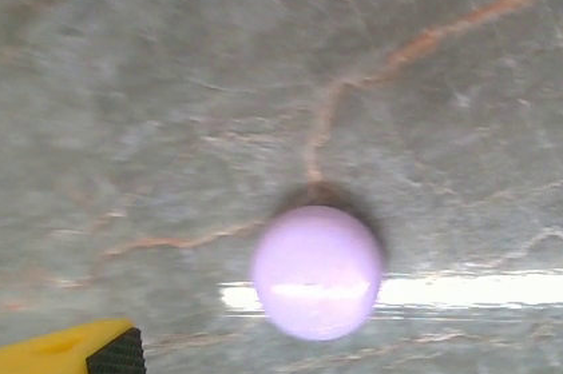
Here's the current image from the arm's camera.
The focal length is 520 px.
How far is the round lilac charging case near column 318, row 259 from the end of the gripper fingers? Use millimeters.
About 92 mm
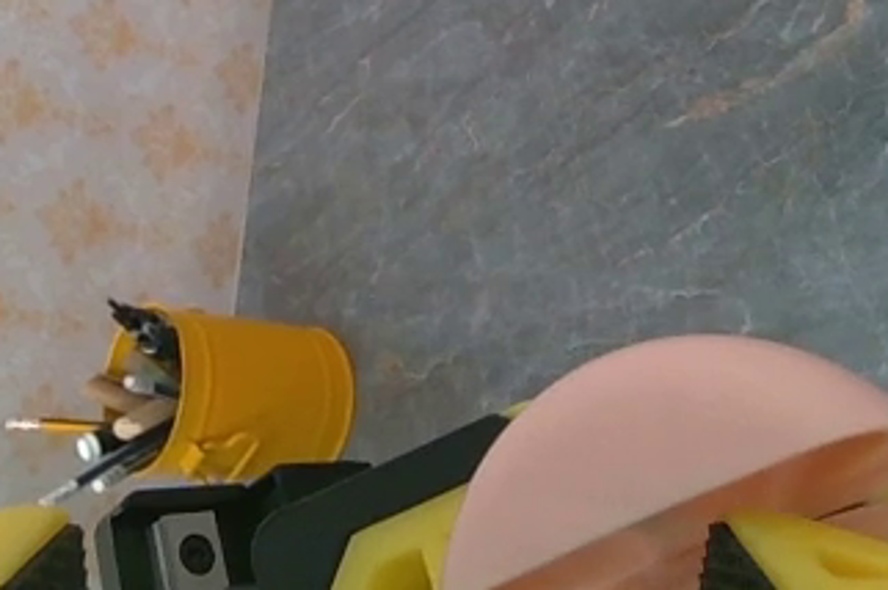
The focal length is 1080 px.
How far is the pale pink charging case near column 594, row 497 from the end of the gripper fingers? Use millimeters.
About 18 mm
